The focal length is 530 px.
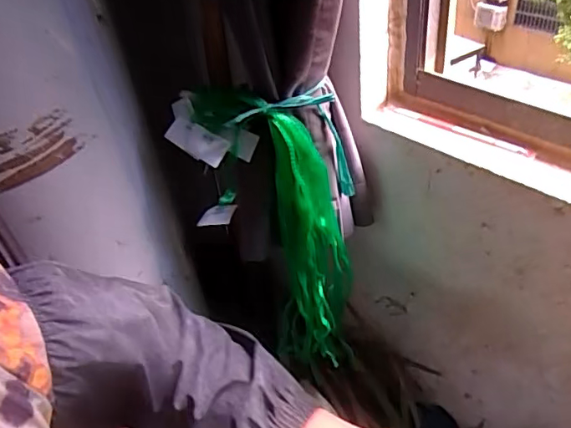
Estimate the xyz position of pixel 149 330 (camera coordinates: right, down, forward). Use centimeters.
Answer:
(-9.3, 8.0, 37.0)

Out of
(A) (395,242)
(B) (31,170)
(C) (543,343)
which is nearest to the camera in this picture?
(B) (31,170)

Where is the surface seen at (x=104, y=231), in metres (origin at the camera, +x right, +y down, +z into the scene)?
(-0.266, 0.025, 0.790)

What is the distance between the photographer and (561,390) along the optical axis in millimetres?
817

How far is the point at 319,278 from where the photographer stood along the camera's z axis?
34.07 inches

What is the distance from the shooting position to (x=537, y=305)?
0.76 metres

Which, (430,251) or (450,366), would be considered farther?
(450,366)

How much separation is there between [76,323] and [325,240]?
0.55m

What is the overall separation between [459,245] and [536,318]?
0.15 metres

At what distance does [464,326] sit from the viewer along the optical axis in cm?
90.0

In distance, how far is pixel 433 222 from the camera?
81.5 centimetres

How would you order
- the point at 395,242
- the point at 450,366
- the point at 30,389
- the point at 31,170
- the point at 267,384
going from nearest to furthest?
the point at 30,389 < the point at 267,384 < the point at 31,170 < the point at 395,242 < the point at 450,366

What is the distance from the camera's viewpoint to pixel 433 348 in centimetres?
98.8

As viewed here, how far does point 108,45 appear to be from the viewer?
72.9 cm

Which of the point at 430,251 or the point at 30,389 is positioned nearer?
the point at 30,389

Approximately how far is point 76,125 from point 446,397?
2.732 feet

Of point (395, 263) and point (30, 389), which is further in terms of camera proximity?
point (395, 263)

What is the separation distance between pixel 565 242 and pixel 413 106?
28.6 centimetres

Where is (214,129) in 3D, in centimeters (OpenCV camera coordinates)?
(-10.0, -11.8, 74.9)

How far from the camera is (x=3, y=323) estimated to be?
0.26 meters

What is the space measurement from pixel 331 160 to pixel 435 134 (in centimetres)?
15.9

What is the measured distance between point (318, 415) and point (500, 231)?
45.8cm

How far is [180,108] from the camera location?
768 mm
